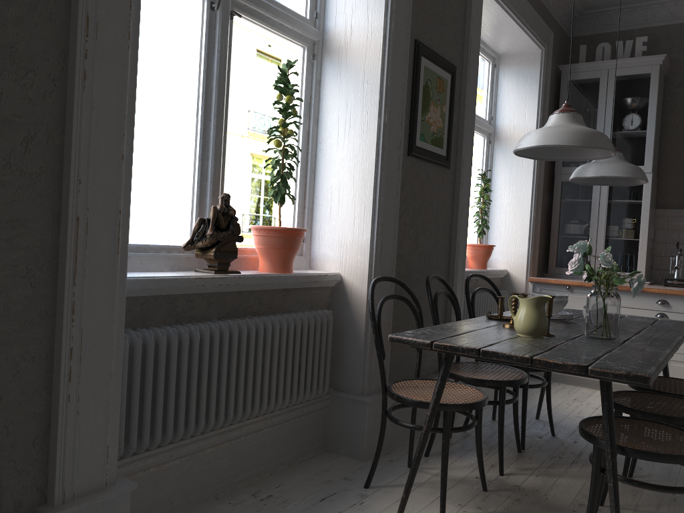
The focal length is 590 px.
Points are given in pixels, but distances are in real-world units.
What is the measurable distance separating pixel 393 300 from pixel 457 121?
51.1 inches

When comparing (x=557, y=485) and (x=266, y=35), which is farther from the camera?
(x=266, y=35)

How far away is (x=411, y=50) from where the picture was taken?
3119 millimetres

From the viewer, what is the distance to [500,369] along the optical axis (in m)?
3.14

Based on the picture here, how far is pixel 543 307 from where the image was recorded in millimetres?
2377

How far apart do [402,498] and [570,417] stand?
2.03 metres

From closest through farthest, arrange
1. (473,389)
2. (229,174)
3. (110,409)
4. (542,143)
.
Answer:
(110,409), (542,143), (473,389), (229,174)

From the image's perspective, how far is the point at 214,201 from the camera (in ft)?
8.25

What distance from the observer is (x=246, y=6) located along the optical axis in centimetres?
263

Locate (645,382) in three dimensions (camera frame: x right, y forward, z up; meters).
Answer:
(0.83, 1.76, -0.37)

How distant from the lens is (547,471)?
2902mm

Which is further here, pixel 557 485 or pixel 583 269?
pixel 557 485

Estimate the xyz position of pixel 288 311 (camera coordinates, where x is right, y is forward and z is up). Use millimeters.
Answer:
(-367, 2739, -255)

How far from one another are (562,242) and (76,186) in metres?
4.50

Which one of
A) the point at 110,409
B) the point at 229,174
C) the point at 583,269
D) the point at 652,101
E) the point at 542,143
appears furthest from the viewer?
the point at 229,174

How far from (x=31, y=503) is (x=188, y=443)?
706 millimetres

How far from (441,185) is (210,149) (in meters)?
1.51

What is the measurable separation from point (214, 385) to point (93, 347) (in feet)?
2.14

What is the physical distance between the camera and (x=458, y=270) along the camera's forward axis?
3750 millimetres

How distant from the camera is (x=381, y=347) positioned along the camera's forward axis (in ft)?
8.38

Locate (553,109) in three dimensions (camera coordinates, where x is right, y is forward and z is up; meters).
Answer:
(1.69, 5.39, 1.34)

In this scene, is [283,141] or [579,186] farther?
[579,186]

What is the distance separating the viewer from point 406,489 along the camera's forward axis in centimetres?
224
